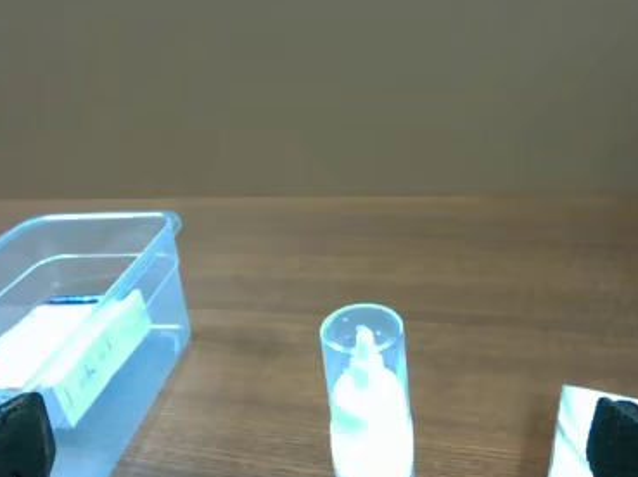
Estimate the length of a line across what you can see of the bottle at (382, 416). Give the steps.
Real size: about 2.9 cm
Edge pixels: (330, 421), (411, 414)
Apparent size = sqrt((411 - 330)^2 + (421 - 414)^2) = 81 px
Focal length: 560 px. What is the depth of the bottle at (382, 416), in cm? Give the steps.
Distance from the camera = focal length * real size / apparent size = 560 * 2.9 / 81 = 20.0 cm
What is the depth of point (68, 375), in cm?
27.4
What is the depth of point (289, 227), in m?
0.58
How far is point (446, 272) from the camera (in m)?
0.47
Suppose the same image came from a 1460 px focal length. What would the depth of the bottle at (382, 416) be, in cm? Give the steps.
Distance from the camera = focal length * real size / apparent size = 1460 * 2.9 / 81 = 52.3 cm
